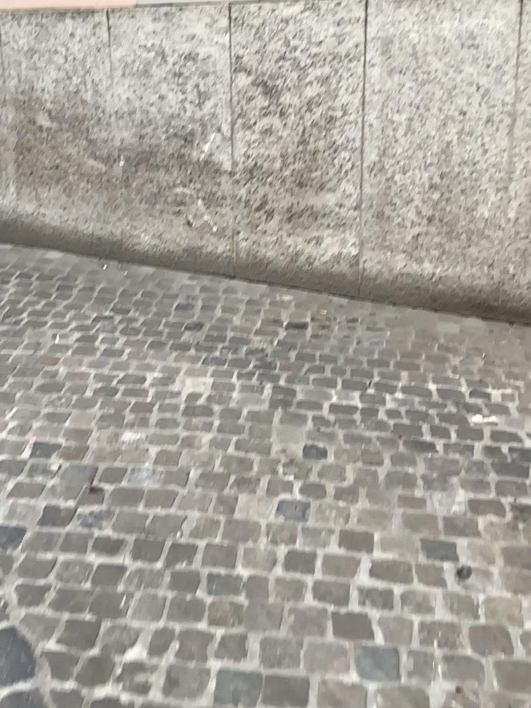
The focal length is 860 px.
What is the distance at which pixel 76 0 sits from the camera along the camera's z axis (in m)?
3.99

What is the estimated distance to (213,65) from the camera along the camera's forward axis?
3877 millimetres

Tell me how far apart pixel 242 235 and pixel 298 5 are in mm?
1088

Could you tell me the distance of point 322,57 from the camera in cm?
371

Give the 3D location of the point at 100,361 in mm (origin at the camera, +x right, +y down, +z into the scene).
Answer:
(-635, 27, 3303)

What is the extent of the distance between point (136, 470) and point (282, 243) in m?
1.74

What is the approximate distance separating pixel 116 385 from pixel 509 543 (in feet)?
4.81

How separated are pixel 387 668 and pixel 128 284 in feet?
8.17

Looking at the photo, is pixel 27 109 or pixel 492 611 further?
pixel 27 109

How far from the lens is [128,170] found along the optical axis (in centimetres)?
421

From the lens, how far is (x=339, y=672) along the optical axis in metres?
1.95

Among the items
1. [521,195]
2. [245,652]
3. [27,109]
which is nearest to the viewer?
[245,652]

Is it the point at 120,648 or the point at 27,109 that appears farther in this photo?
the point at 27,109

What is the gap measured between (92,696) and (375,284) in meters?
2.49

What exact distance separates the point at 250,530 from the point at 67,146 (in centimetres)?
262

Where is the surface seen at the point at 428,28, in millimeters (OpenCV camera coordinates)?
(680, -1353, 3523)

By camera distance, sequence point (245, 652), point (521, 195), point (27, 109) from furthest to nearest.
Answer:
point (27, 109) > point (521, 195) > point (245, 652)

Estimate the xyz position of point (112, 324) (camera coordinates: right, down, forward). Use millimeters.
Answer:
(-645, -124, 3611)

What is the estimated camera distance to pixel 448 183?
3.71m

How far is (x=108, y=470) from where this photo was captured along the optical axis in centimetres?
263

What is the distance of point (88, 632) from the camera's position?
2.05m

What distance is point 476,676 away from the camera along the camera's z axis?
6.36 ft
